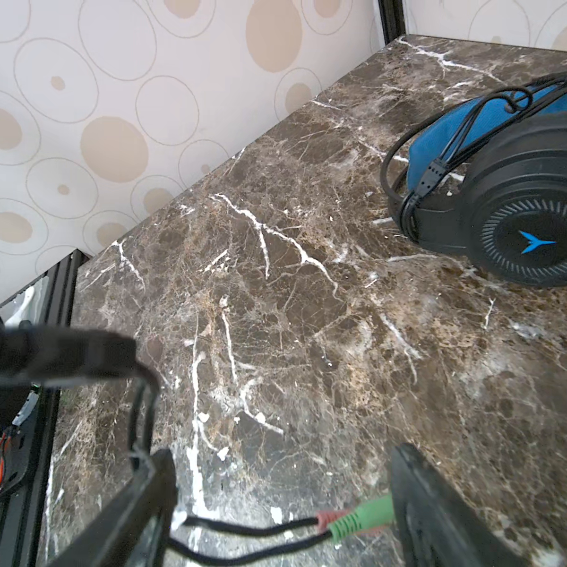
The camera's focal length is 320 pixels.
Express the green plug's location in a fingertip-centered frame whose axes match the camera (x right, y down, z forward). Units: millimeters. (56, 83, 100)
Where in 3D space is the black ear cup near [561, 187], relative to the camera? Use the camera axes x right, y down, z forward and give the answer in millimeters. (147, -45, 169)
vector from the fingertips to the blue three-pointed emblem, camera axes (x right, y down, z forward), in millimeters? (152, -71, 97)
